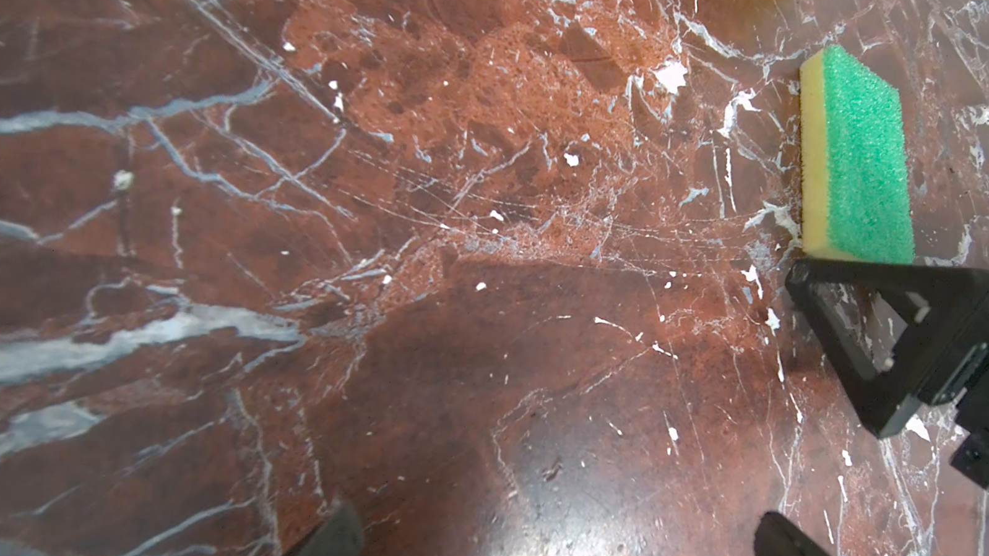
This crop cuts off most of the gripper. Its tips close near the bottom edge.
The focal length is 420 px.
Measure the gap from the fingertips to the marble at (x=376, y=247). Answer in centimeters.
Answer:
Distance from the claw tips to the marble at (x=376, y=247) is estimated at 9.5 centimetres.
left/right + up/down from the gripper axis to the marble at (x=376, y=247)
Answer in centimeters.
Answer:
The sideways and vertical offset from the gripper's axis to the marble at (x=376, y=247) is 5.6 centimetres to the left and 4.2 centimetres up.
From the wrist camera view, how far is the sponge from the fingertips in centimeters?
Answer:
Measured at the fingertips, my distance to the sponge is 25.4 centimetres.
